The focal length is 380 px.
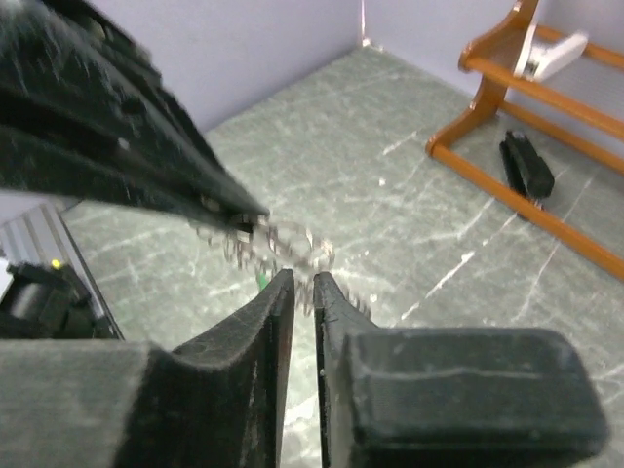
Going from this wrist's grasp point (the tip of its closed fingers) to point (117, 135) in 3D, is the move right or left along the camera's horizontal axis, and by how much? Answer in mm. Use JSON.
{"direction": "left", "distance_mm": 64}

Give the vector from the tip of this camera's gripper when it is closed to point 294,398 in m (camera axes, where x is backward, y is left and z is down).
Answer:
(-0.288, 0.025, 0.174)

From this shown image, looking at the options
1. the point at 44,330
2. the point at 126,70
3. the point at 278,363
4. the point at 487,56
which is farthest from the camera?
the point at 487,56

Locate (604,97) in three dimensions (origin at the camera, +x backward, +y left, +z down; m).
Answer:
(-0.474, -0.357, -0.168)

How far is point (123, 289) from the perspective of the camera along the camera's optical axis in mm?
545

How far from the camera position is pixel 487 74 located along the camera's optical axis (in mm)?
502

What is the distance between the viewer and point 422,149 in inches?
25.63

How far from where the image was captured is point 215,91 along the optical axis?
729 mm

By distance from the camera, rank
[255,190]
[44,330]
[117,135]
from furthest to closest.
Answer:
1. [255,190]
2. [44,330]
3. [117,135]

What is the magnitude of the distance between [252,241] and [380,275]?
361 mm

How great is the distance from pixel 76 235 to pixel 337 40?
0.66 meters

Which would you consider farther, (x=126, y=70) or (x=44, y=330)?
(x=44, y=330)

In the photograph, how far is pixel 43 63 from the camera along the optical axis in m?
0.10

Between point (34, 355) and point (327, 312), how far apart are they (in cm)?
7.1

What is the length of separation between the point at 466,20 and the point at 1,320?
0.78 m

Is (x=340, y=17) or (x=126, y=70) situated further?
(x=340, y=17)

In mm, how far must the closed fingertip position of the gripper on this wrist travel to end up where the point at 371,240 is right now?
412

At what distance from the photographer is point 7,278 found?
37.8 cm

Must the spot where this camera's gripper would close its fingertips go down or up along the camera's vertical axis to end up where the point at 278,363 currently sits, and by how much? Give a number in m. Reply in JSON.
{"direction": "down", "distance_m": 0.020}

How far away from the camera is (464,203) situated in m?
0.58

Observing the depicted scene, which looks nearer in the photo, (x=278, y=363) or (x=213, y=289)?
(x=278, y=363)

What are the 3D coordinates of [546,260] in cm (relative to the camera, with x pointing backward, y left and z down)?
(-50.9, -30.4, 4.0)

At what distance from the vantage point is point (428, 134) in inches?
26.49

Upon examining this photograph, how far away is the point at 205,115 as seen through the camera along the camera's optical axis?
74.6 centimetres

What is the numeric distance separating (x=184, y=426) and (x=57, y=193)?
0.366ft

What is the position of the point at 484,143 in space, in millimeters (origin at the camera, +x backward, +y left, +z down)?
(-643, -278, -147)

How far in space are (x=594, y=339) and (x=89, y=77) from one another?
0.54 m
